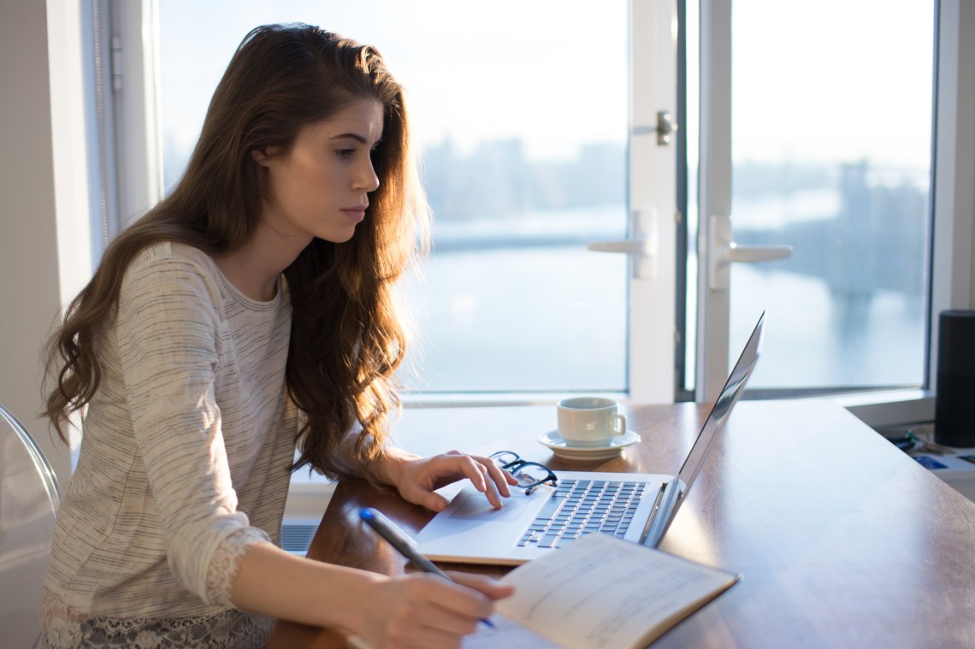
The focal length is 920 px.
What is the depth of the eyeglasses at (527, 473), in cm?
119.4
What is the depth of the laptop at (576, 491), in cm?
99.8
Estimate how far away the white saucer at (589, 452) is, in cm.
127.9
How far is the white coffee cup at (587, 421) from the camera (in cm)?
130.0
